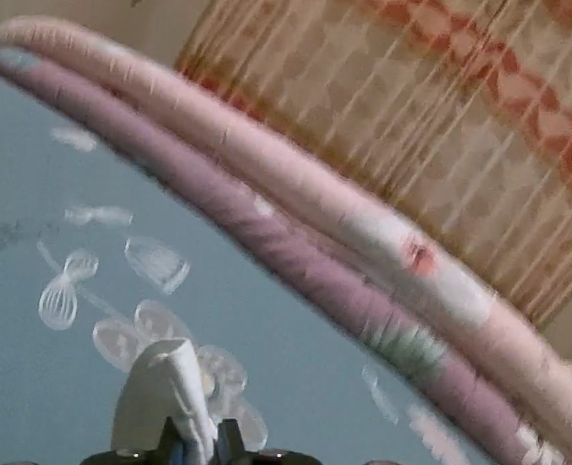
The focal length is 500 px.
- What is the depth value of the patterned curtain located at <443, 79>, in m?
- 2.189 metres
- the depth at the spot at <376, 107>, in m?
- 2.252 metres
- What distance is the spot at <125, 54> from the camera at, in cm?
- 91.5 centimetres
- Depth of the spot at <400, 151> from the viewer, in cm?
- 226.4 centimetres
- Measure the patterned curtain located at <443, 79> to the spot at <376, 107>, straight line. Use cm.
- 35.2 centimetres
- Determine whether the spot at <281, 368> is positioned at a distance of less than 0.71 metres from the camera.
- yes
